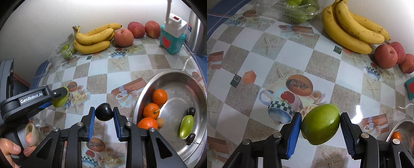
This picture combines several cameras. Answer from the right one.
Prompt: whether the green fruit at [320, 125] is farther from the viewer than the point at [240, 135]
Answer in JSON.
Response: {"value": false}

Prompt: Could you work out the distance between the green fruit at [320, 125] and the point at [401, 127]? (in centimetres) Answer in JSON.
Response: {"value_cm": 27.8}

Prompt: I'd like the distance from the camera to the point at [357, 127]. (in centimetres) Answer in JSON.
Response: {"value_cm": 8.5}

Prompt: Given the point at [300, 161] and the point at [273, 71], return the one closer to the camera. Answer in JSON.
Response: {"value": "point at [300, 161]"}

